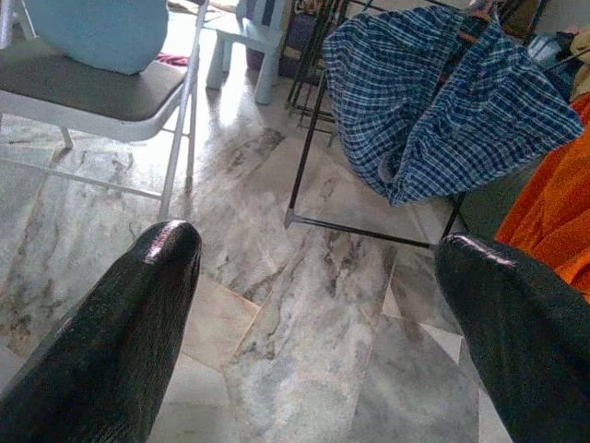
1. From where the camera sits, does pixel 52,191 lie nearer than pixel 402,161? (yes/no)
No
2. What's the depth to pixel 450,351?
I'd estimate 102.3 centimetres.
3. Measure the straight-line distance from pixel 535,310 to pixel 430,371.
About 100.6 centimetres apart.
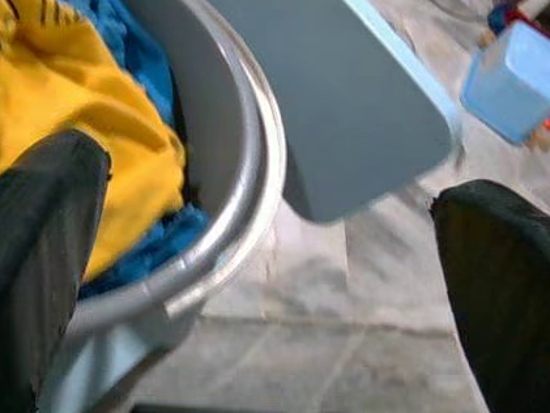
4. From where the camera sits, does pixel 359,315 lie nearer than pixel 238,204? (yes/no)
No
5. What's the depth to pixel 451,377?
I'd estimate 106.9 centimetres.
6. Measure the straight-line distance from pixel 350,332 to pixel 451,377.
About 23.0 centimetres apart.
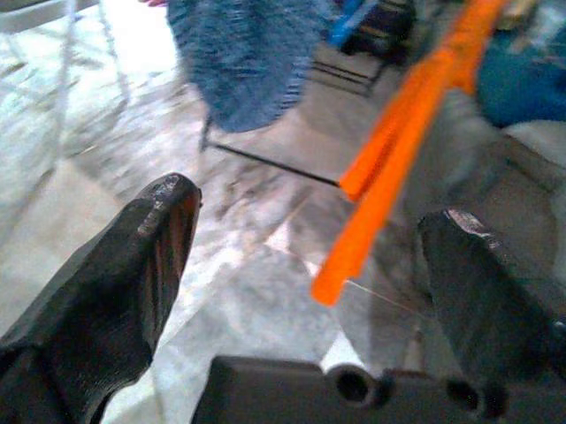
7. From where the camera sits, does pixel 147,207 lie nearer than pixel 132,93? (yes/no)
Yes
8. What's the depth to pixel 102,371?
I'd estimate 6.2 centimetres.
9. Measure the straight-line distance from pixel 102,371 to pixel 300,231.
About 98.1 centimetres apart.
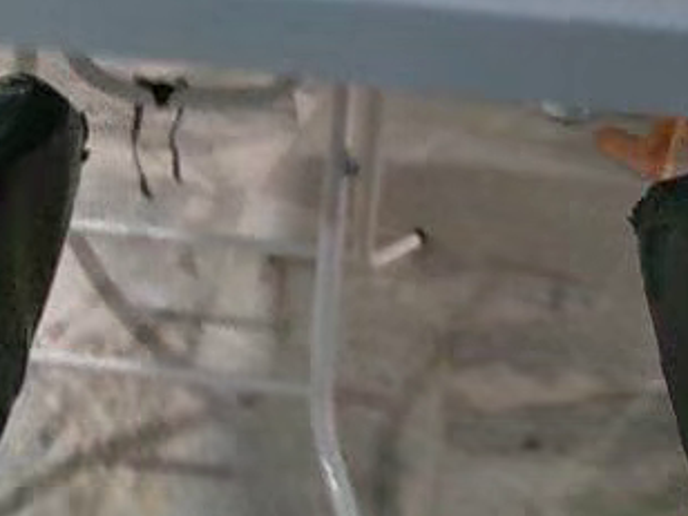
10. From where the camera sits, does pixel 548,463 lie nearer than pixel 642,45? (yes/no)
No
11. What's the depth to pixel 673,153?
I'd estimate 143.7 centimetres.
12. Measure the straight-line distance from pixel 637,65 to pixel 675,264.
About 27.0 centimetres apart.
